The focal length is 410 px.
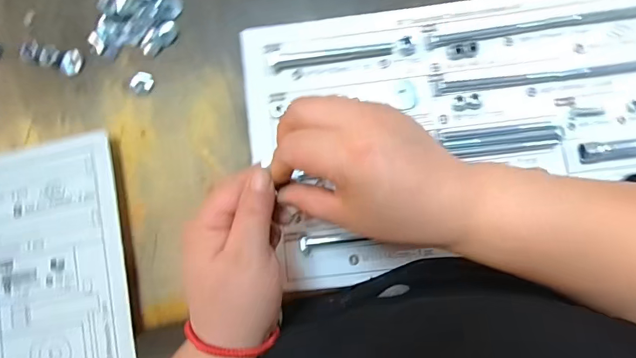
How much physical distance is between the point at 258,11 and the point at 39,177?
257 millimetres

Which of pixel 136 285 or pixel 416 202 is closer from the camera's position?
pixel 416 202

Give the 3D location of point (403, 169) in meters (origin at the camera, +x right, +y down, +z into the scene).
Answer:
(0.044, -0.005, 0.214)

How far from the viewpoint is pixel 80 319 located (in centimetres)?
37.1

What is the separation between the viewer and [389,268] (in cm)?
36.0

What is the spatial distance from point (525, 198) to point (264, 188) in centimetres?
15.2

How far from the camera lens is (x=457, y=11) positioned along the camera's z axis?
1.209 ft

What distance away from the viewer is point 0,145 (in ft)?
1.28

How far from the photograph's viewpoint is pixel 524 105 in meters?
0.36

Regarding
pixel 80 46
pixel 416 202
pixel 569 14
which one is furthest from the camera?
pixel 80 46

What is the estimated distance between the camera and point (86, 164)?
375mm

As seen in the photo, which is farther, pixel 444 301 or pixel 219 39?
pixel 219 39

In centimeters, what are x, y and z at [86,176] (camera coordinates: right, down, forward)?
(-21.0, -0.3, 37.4)

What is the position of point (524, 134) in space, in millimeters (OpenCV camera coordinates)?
(179, -40, 357)

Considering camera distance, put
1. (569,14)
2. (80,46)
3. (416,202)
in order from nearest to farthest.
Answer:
(416,202), (569,14), (80,46)

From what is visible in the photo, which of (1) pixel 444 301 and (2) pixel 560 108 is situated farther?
(2) pixel 560 108

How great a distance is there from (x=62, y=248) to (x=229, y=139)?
175mm

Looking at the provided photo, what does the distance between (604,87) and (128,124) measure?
435mm

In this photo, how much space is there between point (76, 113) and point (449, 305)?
36.9 cm

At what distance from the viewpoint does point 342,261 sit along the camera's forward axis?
14.39 inches

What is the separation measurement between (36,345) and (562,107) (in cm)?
50.7

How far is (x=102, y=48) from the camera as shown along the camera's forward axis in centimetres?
38.8

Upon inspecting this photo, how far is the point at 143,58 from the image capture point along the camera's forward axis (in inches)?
15.41
